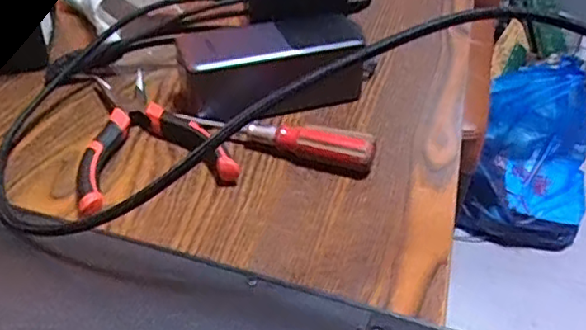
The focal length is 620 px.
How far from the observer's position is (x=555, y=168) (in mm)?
1281

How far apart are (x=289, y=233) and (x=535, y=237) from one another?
3.482 ft

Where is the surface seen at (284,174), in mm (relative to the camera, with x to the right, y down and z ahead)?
(-6, 6, 395)

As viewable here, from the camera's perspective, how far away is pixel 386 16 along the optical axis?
656 mm

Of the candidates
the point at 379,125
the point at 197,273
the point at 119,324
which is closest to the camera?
the point at 119,324

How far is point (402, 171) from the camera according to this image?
1.305ft

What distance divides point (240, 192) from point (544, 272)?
107.6 cm

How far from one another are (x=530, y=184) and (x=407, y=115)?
89.6 centimetres

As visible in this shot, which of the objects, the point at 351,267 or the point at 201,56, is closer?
the point at 351,267

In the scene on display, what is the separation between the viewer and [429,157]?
1.343 feet

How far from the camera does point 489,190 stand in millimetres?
1280

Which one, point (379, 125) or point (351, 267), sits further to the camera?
point (379, 125)

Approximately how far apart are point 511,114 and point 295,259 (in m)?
1.02

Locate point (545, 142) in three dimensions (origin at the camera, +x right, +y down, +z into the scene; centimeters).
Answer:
(51.4, -4.6, 125.9)

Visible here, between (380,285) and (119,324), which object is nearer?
(119,324)

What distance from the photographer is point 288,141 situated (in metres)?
0.40

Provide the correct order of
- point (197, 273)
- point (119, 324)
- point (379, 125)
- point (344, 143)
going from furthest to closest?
point (379, 125), point (344, 143), point (197, 273), point (119, 324)

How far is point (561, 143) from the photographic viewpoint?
1.27m

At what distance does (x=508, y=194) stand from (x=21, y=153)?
3.458ft

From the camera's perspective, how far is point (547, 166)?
1.27 meters

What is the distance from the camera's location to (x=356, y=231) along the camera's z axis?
0.36 meters

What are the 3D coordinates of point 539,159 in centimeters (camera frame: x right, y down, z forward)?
(50.6, -1.1, 126.8)

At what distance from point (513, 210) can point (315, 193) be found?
98.3cm
